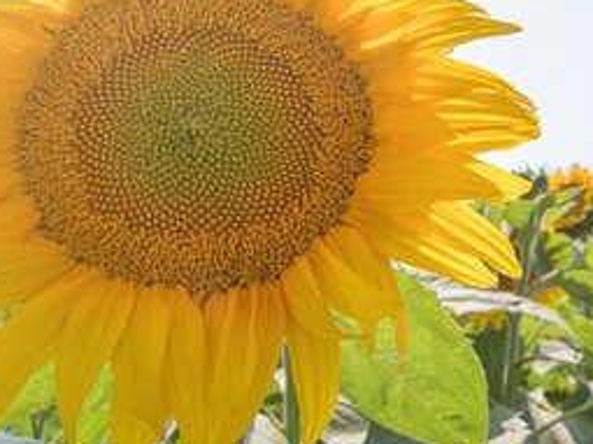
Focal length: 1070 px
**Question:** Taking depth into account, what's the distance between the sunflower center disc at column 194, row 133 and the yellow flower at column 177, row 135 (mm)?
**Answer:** About 7 millimetres

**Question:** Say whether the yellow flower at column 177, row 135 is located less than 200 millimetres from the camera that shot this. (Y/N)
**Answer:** N

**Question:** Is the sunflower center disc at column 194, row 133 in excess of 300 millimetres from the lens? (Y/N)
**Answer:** Y

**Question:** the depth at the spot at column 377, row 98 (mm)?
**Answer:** About 450 millimetres

